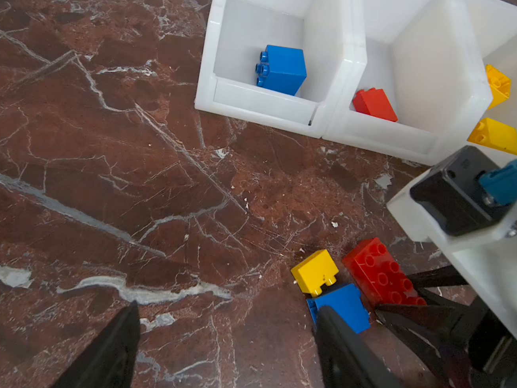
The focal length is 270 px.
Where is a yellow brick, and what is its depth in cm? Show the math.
Location: (313, 274)
Opposite edges: (299, 286), (333, 262)
Size in pixels = sqrt((333 - 299)**2 + (286 - 262)**2) = 42 px
Real size ~ 3.5 cm
Distance = focal length * real size / size in pixels = 270 * 3.5 / 42 = 22.5 cm
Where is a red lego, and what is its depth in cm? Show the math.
Location: (384, 285)
Opposite edges: (364, 294), (399, 268)
Size in pixels = sqrt((399 - 364)**2 + (294 - 268)**2) = 44 px
Real size ~ 3.6 cm
Distance = focal length * real size / size in pixels = 270 * 3.6 / 44 = 22.1 cm
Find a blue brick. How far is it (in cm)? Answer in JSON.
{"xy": [279, 69], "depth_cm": 25.6}
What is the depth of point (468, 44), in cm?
25.4
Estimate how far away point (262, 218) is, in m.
0.239
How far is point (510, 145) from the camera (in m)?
0.285
